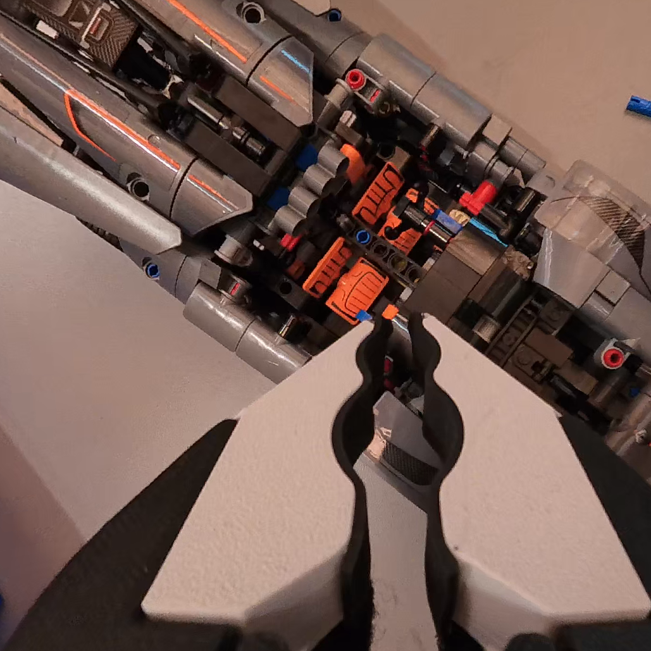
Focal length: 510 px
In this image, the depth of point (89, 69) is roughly 17.0 centimeters.
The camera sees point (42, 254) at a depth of 27.8 centimeters.
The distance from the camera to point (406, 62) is 18.2 centimeters.
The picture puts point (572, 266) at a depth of 15.2 centimeters.
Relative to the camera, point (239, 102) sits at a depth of 16.8 centimeters.
